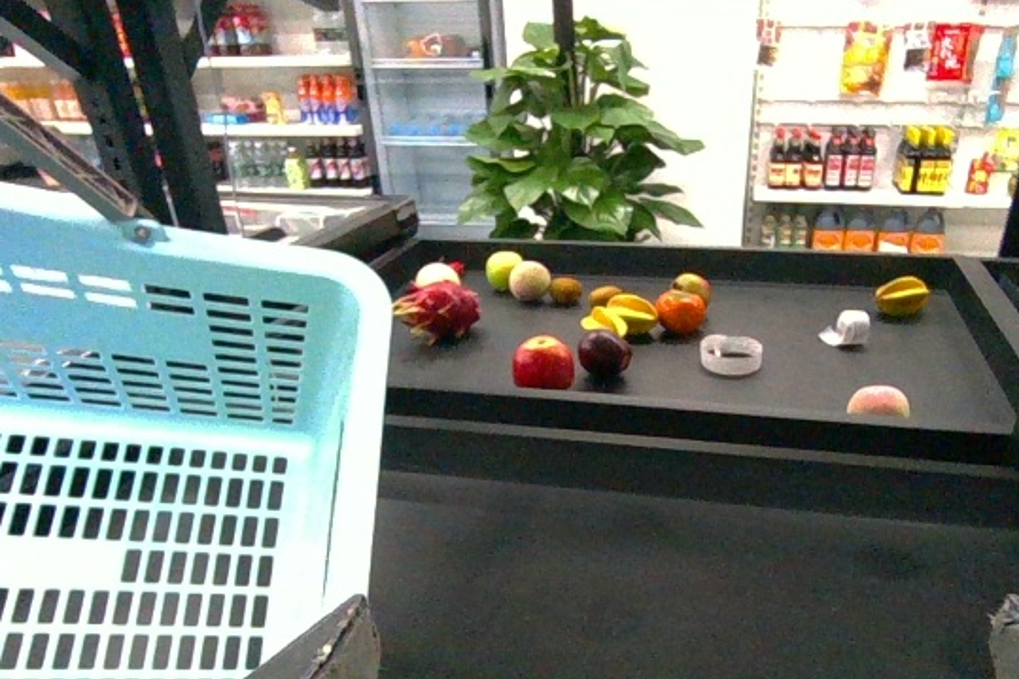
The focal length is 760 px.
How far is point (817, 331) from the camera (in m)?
1.26
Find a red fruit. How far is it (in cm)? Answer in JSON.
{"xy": [443, 311], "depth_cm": 123.7}
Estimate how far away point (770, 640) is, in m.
0.69
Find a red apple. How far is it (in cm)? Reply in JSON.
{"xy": [543, 364], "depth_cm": 107.0}
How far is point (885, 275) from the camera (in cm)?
142.8
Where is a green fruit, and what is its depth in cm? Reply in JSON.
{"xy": [501, 263], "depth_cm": 148.7}
